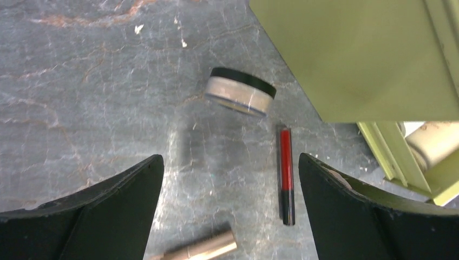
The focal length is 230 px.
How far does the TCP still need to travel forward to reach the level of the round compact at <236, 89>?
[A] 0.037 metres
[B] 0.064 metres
B
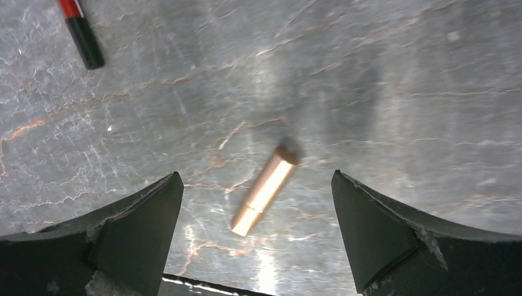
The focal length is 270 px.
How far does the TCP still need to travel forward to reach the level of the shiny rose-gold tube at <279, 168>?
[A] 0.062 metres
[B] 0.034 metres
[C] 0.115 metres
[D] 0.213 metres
B
